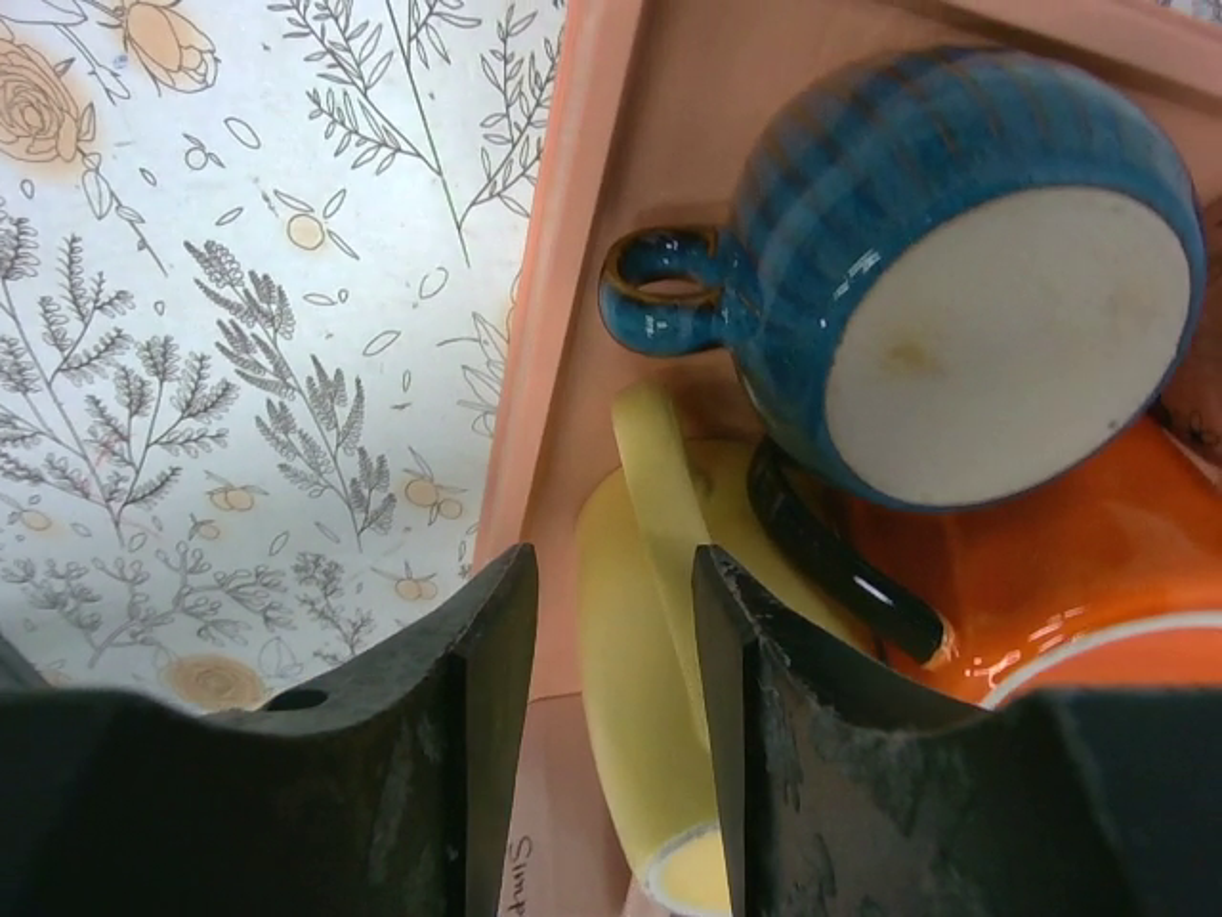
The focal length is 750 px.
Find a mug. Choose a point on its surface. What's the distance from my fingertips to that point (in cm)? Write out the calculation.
Where the fingertips would meet: pixel (609, 564), depth ≈ 14.9 cm
Mug: pixel (948, 285), depth ≈ 11.7 cm
Forward = object depth - fingertip depth = 11.7 - 14.9 = -3.2 cm
Right of the fingertips ≈ 5.4 cm
Down from the fingertips ≈ -4.8 cm
Distance = sqrt(forward^2 + right^2 + down^2) = sqrt((-3.2)^2 + 5.4^2 + (-4.8)^2) = 7.9 cm
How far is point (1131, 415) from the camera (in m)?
0.136
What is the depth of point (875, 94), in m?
0.125
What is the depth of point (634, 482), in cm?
17.0
